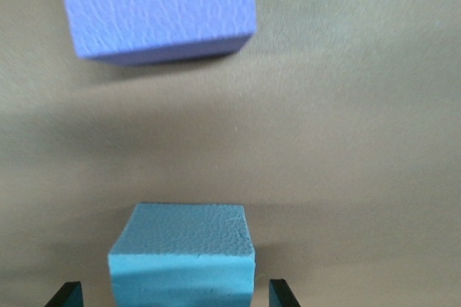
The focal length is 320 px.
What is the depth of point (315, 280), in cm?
19.1
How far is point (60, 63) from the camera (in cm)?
16.3
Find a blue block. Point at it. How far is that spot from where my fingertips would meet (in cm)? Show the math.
Where the fingertips would meet: pixel (177, 291), depth ≈ 16.4 cm
Blue block: pixel (128, 20), depth ≈ 10.0 cm
Ahead = object depth − fingertip depth = 10.0 − 16.4 = -6.4 cm
Right of the fingertips ≈ -1.1 cm
Down from the fingertips ≈ -10.9 cm
Straight-line distance = √(ahead² + right² + down²) = √((-6.4)² + (-1.1)² + (-10.9)²) = 12.7 cm
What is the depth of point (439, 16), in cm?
15.1
